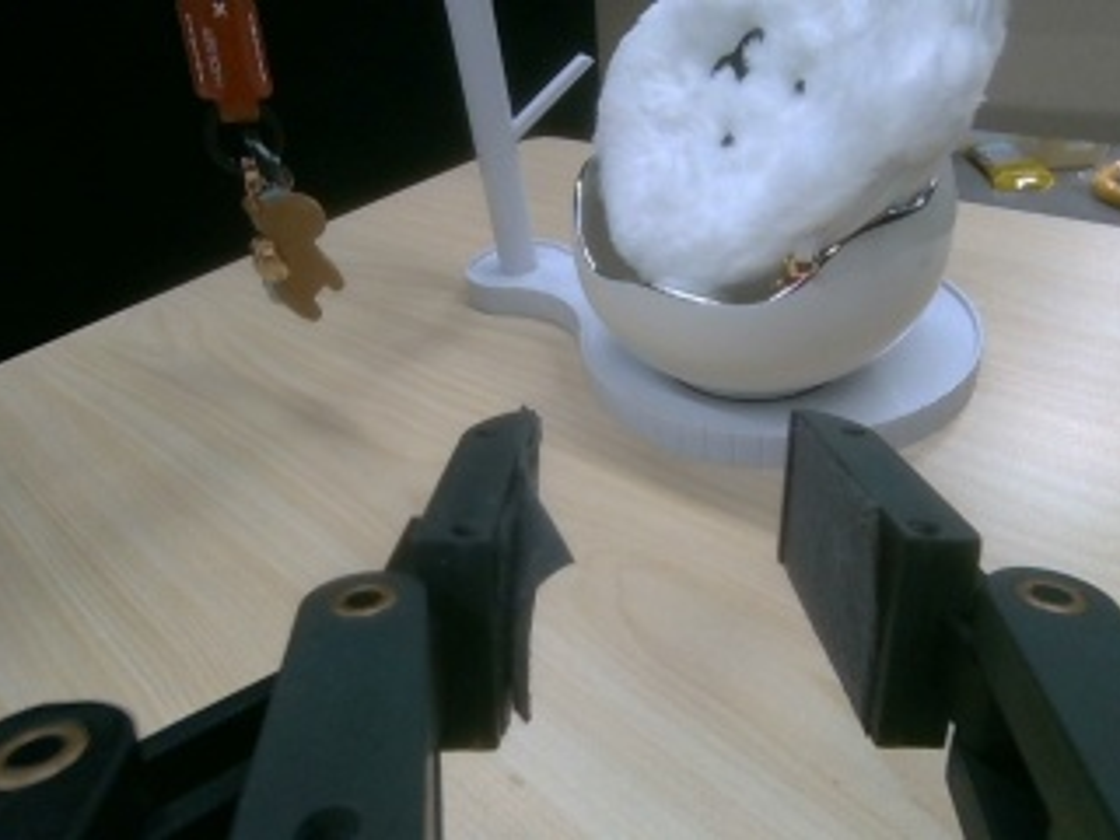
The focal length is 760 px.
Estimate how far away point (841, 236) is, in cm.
21.7
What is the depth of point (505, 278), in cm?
39.7
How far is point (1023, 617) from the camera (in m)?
0.065
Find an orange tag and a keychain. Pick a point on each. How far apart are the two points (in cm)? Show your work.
Orange tag: at (215, 71), depth ≈ 26.0 cm
Keychain: at (292, 211), depth ≈ 28.6 cm
Gap in the image plane ≈ 4.5 cm
Depth gap = 28.6 - 26.0 = 2.6 cm
Distance = √(gap in the image plane² + depth gap²) = √(4.5² + 2.6²) = 5.2 cm
